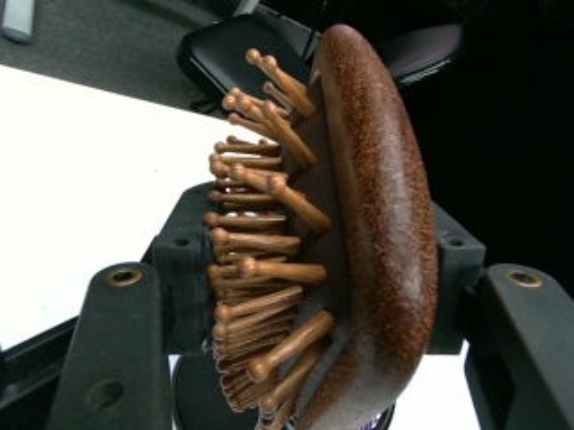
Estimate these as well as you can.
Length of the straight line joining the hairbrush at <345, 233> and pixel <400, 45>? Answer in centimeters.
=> About 91.1 cm apart.
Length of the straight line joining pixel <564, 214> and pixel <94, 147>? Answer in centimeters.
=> About 114.2 cm apart.
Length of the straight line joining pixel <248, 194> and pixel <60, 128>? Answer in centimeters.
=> About 26.2 cm apart.
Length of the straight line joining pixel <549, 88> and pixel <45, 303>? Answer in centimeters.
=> About 123.7 cm apart.
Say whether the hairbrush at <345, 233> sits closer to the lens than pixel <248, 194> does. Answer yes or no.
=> yes
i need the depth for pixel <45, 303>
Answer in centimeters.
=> 21.4 cm.
